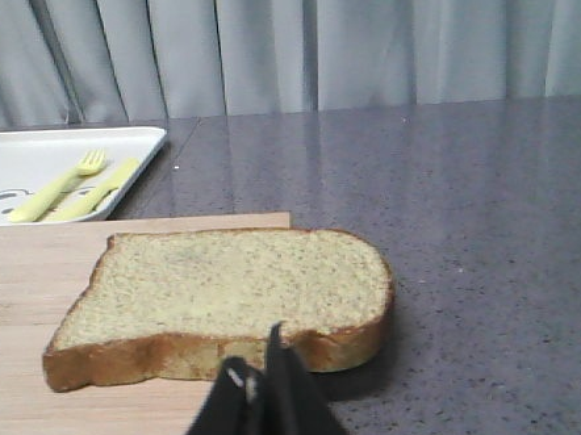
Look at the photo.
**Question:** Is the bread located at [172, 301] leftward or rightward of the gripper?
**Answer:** left

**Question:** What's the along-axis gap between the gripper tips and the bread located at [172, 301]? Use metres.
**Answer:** 0.155

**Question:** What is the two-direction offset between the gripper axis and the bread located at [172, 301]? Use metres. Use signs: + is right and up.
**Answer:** (-0.038, -0.059)

